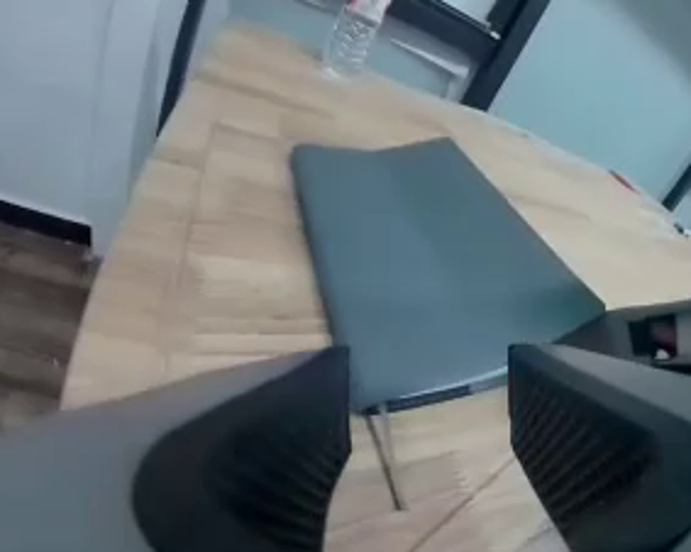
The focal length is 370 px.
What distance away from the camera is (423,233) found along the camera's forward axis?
24.8cm

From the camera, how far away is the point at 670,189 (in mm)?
1731

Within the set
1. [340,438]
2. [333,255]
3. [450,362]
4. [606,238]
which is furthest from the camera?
[606,238]

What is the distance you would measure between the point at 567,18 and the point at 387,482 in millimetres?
1457

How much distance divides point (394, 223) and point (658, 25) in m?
1.731

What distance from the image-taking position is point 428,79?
1.083 meters

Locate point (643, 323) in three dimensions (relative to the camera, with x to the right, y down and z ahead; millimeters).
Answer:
(163, 37, 171)

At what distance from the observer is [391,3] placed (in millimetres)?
851

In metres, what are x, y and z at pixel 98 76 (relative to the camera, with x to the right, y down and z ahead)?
(-0.559, -0.387, 0.682)

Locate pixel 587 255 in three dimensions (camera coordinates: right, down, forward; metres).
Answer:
(0.297, -0.013, 0.402)

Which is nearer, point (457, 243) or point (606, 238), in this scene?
point (457, 243)

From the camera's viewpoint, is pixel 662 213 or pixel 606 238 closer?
pixel 606 238

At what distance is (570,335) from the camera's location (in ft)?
0.640

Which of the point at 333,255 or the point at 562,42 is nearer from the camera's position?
the point at 333,255

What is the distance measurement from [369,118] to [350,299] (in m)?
0.328

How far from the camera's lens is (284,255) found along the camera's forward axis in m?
0.229

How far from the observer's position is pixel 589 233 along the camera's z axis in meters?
0.464

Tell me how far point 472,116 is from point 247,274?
2.283 feet

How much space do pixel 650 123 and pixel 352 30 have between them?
1767mm

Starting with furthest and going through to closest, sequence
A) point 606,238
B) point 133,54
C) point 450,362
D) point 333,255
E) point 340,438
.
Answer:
1. point 133,54
2. point 606,238
3. point 333,255
4. point 450,362
5. point 340,438

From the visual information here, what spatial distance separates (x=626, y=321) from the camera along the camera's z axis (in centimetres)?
17.7

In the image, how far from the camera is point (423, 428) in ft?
0.594

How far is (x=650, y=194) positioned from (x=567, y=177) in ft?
5.685
